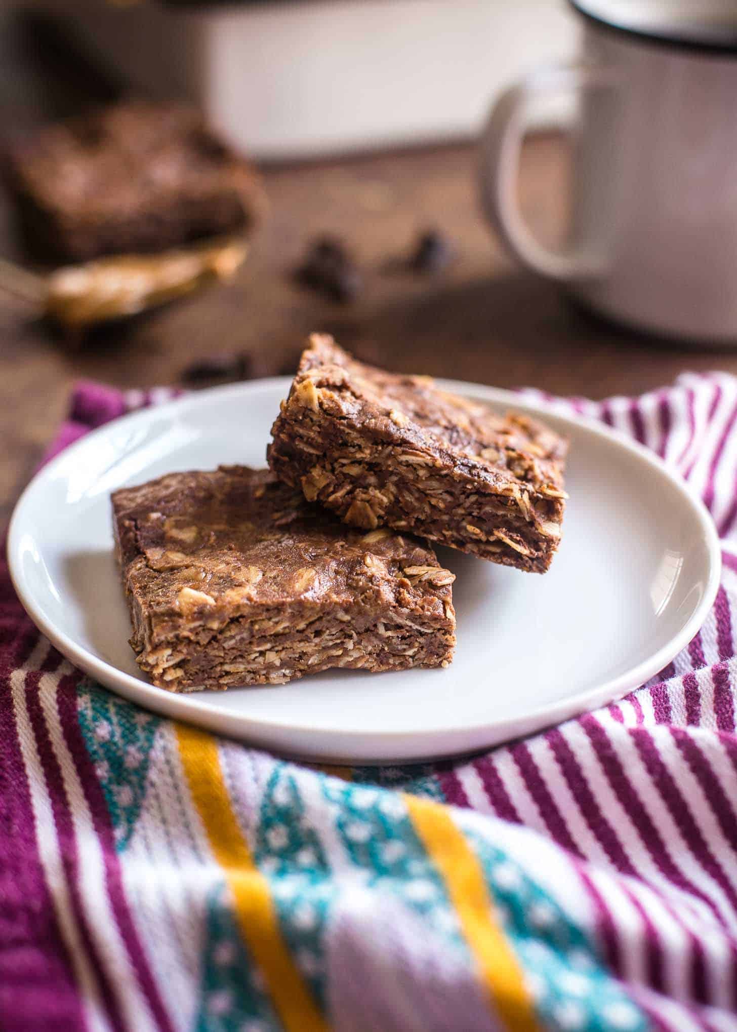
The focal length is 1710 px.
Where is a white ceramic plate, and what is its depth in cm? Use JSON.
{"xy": [504, 612], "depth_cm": 39.3}
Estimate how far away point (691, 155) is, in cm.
50.2
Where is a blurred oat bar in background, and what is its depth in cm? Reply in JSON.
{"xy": [129, 183], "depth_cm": 61.7}
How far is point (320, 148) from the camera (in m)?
0.710
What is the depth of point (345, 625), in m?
0.368
